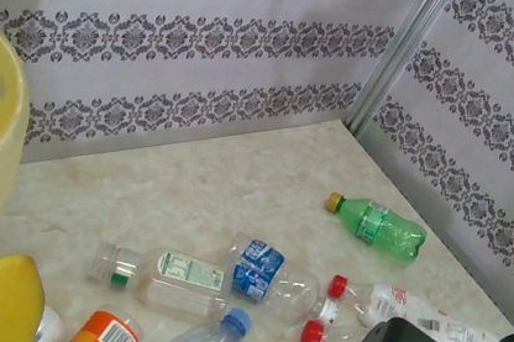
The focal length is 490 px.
1. Suppose a gust pushed the blue-capped bottle at column 267, row 278 leftward in the camera's view. Would that bring it nearer to the green bottle at column 377, row 225 side to side?
No.
2. If you cropped rows off the bottom of the photo one at a time, which of the green bottle at column 377, row 225 or the blue-capped bottle at column 267, row 278 would disappear first?
The blue-capped bottle.
3. Panning which way, right or left, would bring the green bottle at column 377, row 225 through the centre of the view before it exits?
Right.
